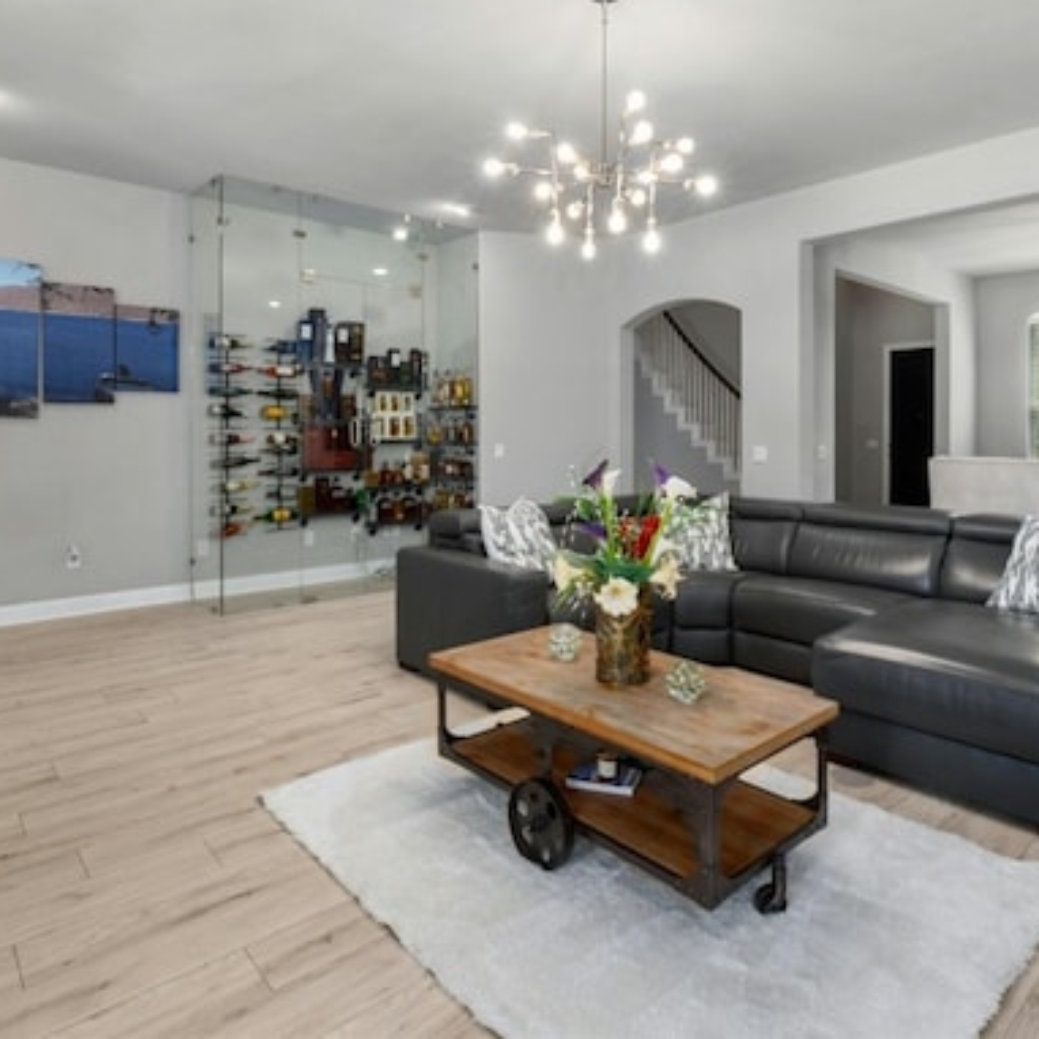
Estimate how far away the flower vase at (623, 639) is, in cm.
250.3
